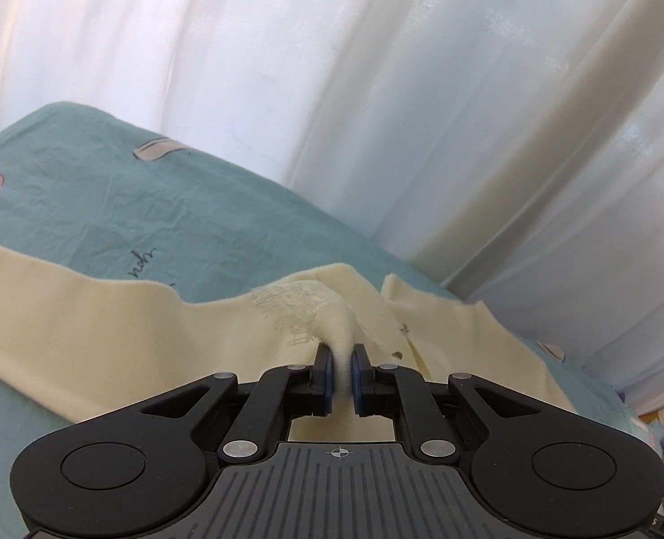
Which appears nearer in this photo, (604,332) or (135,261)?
(135,261)

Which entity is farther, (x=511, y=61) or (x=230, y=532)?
(x=511, y=61)

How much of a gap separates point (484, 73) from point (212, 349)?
0.370 m

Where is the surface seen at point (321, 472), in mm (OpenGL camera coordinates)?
(-2, -37, -53)

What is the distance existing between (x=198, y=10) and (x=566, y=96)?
1.390ft

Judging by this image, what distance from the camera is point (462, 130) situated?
1.097ft

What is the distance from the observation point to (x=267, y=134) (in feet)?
1.333

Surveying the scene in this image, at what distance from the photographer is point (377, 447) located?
61 mm

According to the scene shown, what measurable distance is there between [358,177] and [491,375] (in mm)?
285

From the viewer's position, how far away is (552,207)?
368 mm

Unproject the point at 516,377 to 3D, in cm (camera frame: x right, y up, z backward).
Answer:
(22.4, -13.2, -34.7)

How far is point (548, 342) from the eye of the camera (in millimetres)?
521

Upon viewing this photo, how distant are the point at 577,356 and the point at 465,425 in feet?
2.182

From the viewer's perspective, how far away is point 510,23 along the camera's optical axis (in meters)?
0.239

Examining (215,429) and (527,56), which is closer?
(215,429)

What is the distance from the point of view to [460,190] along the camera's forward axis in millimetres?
366

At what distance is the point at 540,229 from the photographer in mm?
392
